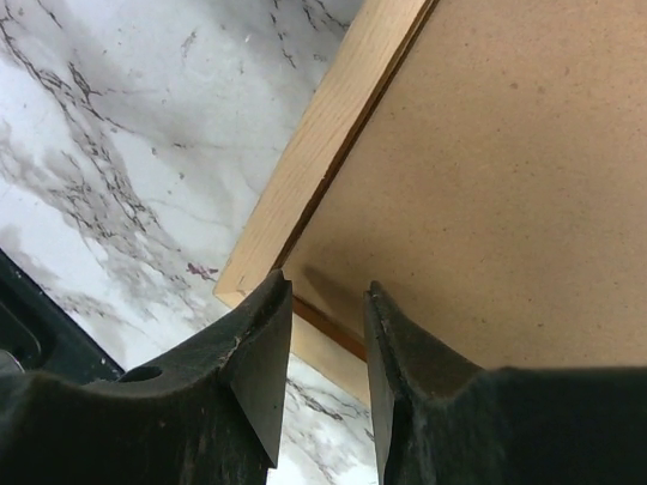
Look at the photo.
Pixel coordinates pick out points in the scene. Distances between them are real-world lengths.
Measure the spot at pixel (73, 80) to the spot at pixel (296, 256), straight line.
11.6 centimetres.
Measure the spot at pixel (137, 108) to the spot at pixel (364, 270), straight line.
10.8 centimetres.
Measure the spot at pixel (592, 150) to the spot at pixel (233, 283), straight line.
12.1 centimetres.
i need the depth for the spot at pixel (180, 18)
16.5 centimetres.
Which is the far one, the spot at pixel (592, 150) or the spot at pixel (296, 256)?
The spot at pixel (296, 256).
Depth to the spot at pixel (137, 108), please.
18.2 centimetres.
